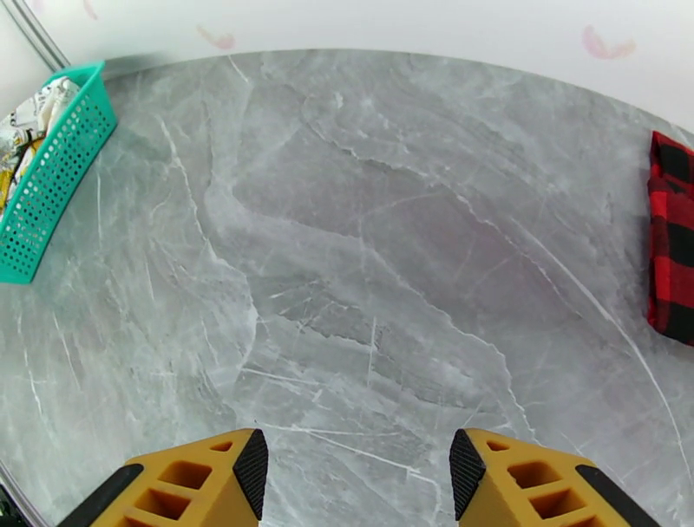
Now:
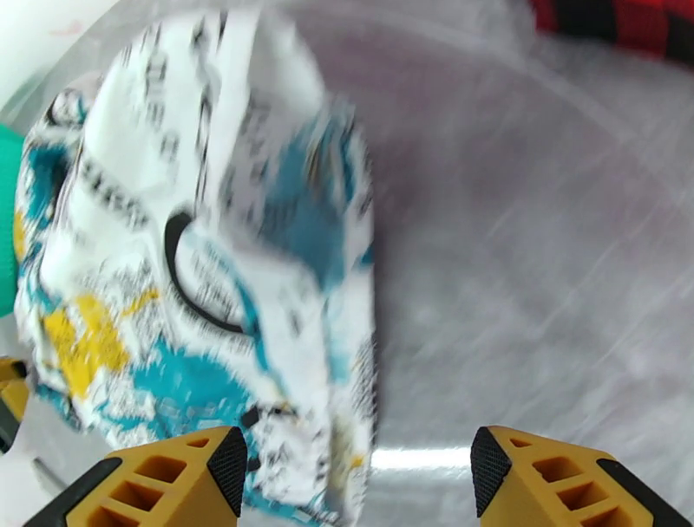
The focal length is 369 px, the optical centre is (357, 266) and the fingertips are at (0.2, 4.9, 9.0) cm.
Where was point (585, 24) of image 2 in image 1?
[677, 332]
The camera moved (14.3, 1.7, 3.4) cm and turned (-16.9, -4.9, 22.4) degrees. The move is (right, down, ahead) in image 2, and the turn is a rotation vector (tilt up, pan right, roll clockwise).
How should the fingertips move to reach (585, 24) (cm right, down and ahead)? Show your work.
In image 1: (677, 332)
Lens distortion: too large to triangulate
Depth by eye ≈ 12.2 cm
Right of the camera ≈ 11.5 cm
Down from the camera ≈ -12.2 cm
From the fingertips = (right, down, depth) - fingertips = (11.5, -12.2, 12.2) - (0.2, 4.9, 9.0) = (11.3, -17.1, 3.2) cm
Between the fingers? no
